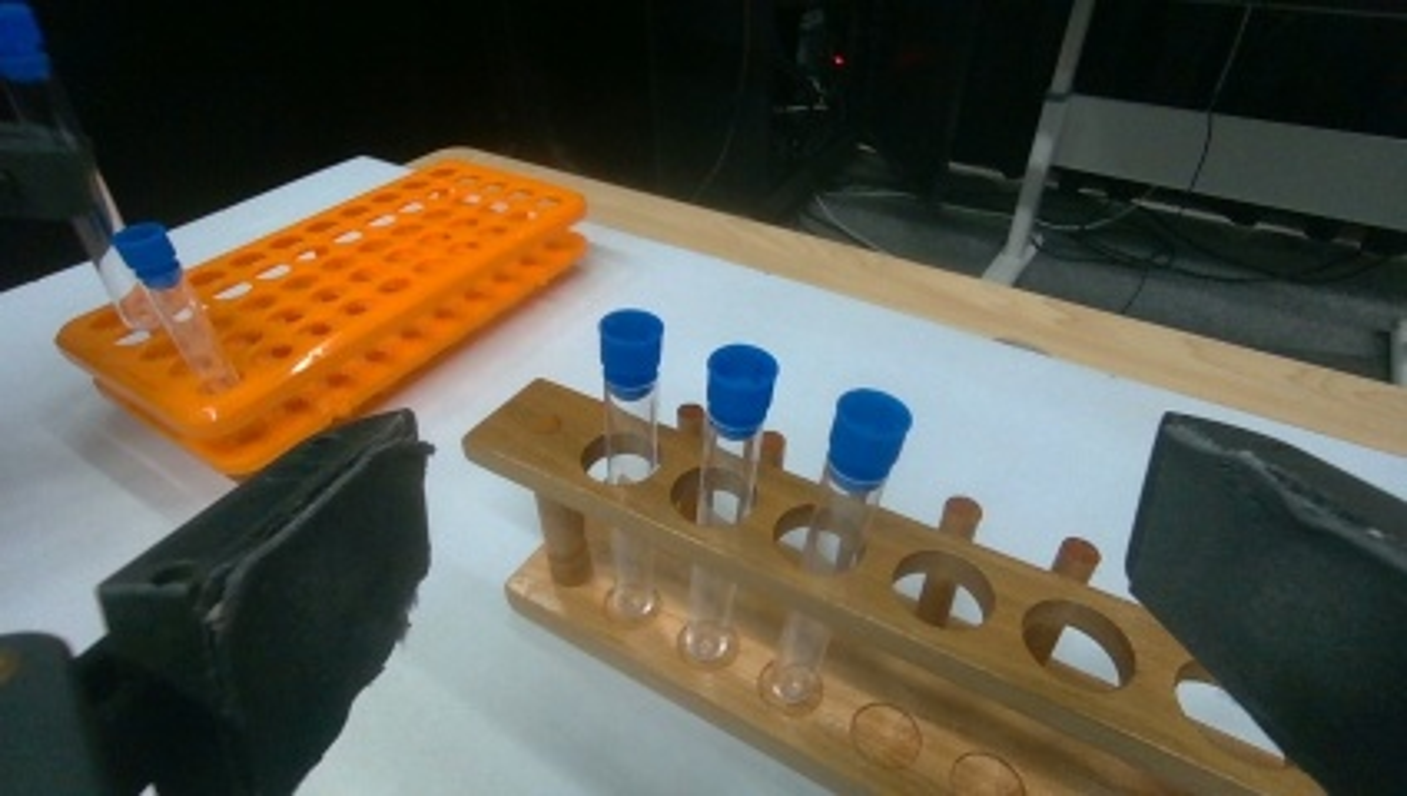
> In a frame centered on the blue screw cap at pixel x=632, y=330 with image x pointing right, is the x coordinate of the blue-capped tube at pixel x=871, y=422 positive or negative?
positive
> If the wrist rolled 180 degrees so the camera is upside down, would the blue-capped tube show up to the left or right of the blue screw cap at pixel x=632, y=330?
left
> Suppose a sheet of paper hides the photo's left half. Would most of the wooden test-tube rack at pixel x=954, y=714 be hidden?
no
